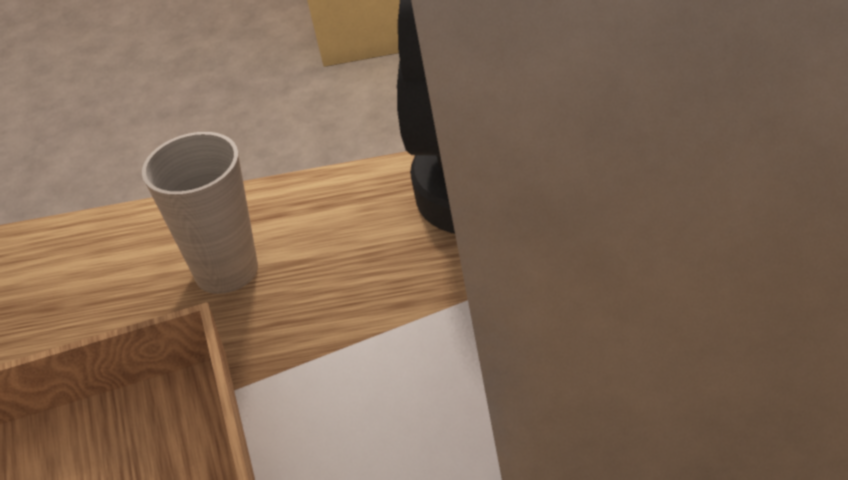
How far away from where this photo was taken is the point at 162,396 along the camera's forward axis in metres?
1.06

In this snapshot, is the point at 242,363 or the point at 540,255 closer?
the point at 540,255

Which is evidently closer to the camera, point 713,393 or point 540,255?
point 540,255

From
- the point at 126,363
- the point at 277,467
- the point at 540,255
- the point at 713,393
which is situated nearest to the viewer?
the point at 540,255

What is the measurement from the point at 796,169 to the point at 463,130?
0.528 ft

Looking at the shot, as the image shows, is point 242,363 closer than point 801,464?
No

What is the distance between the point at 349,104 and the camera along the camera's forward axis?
291.5cm

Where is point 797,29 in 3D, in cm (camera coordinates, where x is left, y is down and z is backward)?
(-16.5, -9.3, -63.4)

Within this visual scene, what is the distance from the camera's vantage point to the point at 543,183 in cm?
69.3

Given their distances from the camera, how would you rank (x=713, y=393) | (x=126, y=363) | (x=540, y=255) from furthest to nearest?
1. (x=126, y=363)
2. (x=713, y=393)
3. (x=540, y=255)

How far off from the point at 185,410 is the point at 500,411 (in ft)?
1.08

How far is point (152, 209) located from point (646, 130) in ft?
2.17

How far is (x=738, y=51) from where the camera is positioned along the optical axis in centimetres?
64.2

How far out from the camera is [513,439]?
2.686 ft

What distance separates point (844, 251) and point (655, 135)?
126 millimetres

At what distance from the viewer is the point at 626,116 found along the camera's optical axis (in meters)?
0.67

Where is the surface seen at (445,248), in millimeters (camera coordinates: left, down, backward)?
(-17, 7, -1143)

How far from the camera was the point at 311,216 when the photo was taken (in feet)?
3.93

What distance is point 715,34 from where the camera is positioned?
2.085ft

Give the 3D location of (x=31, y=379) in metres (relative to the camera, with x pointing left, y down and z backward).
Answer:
(0.287, 0.102, -1.051)

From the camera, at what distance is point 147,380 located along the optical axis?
3.544 feet

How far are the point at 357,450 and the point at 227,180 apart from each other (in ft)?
0.75

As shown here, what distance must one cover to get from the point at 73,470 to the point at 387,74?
6.630 feet
